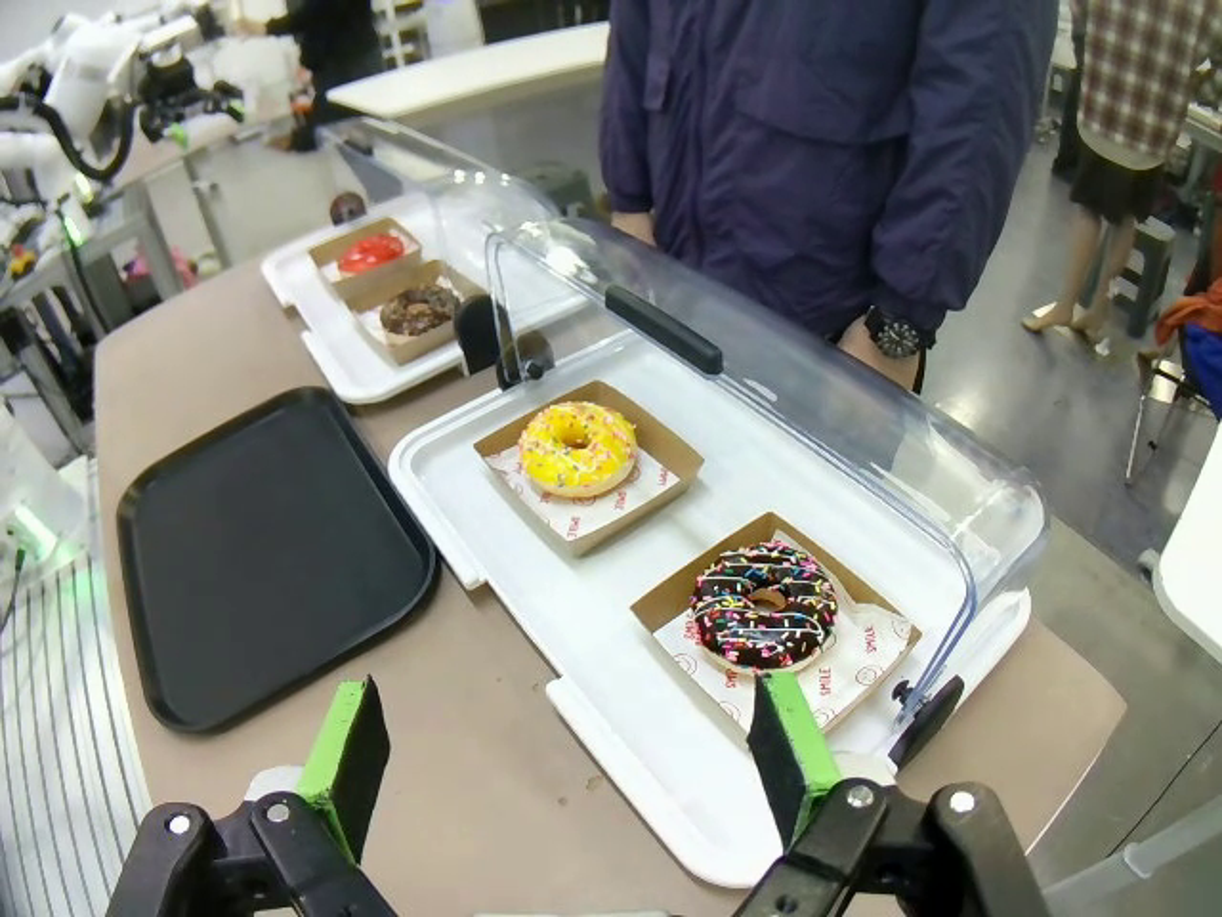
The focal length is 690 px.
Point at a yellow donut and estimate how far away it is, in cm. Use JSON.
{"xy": [579, 444], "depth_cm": 53.2}
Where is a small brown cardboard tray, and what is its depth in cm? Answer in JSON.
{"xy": [669, 463], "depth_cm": 53.2}
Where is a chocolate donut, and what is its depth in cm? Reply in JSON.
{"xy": [760, 606], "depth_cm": 40.9}
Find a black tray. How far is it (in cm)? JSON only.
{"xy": [273, 553], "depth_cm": 51.9}
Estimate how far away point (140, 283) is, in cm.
168.3
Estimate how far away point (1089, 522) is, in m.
1.45
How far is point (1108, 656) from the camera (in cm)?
115.9
